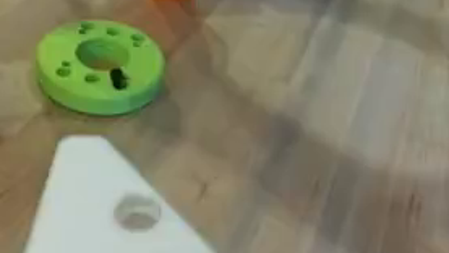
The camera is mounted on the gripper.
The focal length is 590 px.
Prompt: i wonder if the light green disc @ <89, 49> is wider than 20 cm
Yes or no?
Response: no

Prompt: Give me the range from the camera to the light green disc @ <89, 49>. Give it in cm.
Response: The camera is 43.2 cm from the light green disc @ <89, 49>.

